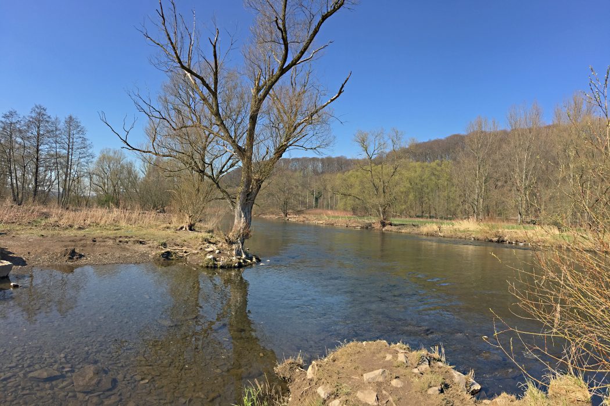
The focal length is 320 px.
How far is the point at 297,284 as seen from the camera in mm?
10219

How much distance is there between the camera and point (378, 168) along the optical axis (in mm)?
44125

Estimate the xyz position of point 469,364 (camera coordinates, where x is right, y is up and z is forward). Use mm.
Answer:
(2642, -2595, 5086)

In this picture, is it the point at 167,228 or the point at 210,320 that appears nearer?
the point at 210,320

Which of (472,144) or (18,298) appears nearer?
(18,298)

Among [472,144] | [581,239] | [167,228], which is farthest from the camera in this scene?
[472,144]

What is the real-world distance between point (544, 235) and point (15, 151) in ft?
141

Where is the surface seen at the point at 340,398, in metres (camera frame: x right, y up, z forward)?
(0.37, -2.04, 3.31)

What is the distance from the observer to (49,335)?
17.7 ft

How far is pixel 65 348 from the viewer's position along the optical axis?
4.95 meters

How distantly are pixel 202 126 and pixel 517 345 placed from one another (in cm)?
1087

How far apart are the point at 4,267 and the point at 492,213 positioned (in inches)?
1820

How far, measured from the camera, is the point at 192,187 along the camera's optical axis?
19.6m

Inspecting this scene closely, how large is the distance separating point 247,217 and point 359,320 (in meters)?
7.24

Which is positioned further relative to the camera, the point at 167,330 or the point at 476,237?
the point at 476,237

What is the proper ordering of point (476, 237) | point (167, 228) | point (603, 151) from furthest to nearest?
1. point (476, 237)
2. point (167, 228)
3. point (603, 151)

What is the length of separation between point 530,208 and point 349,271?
8531 millimetres

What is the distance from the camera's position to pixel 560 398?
131 inches

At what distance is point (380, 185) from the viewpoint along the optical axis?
41938 mm

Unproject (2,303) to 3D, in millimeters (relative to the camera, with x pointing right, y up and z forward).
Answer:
(-6434, -2145, 6723)

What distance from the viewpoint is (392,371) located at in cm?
369

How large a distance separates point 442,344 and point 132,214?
19336mm

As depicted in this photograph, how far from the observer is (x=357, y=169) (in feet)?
156
